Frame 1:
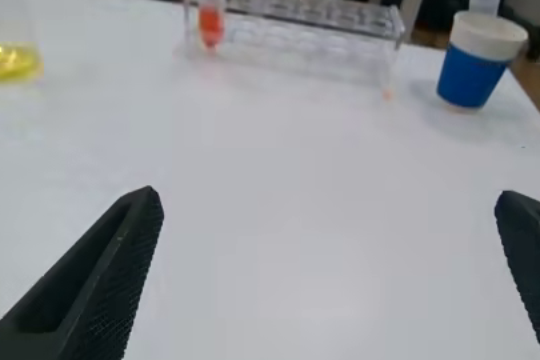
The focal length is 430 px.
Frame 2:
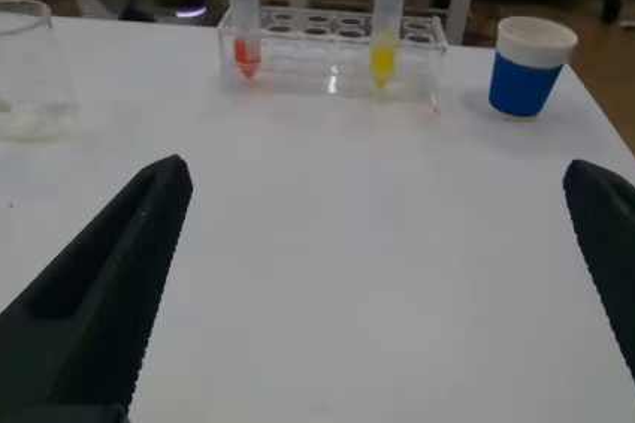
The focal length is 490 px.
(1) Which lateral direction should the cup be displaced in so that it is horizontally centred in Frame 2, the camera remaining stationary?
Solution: left
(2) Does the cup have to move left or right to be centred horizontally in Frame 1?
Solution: left
